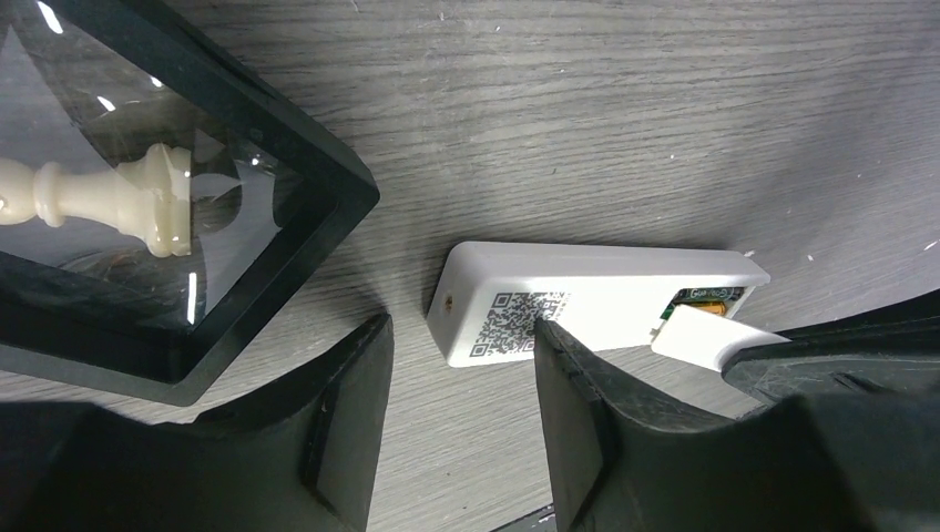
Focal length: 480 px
gap fingertips the black square tray located at (322, 167): 74 mm
gap fingertips the batteries located at (697, 297): 99 mm
